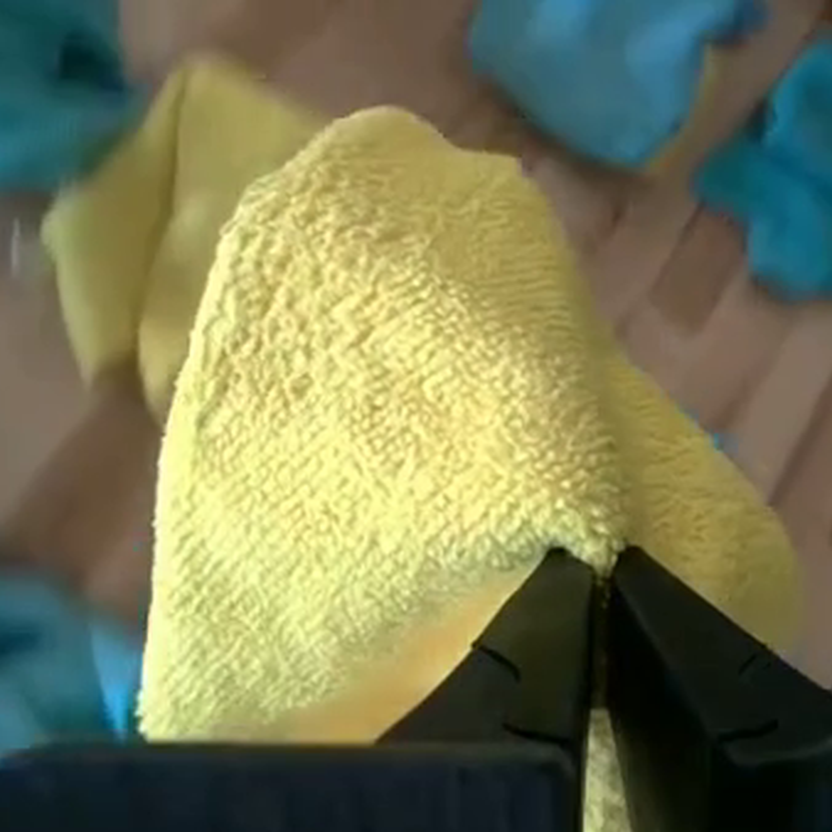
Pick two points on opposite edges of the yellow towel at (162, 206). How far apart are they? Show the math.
True size ~ 14.4 cm
Edges: (78, 362), (238, 67)
Size in the image = sqrt((238 - 78)**2 + (362 - 67)**2) = 336 px
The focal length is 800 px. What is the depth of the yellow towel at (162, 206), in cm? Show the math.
Distance = focal length * true size / size in the image = 800 * 14.4 / 336 = 34.3 cm
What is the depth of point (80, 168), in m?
0.314
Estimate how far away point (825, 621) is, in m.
0.470
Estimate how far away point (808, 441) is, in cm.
48.7
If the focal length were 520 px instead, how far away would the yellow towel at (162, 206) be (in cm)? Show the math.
Distance = focal length * true size / size in the image = 520 * 14.4 / 336 = 22.3 cm
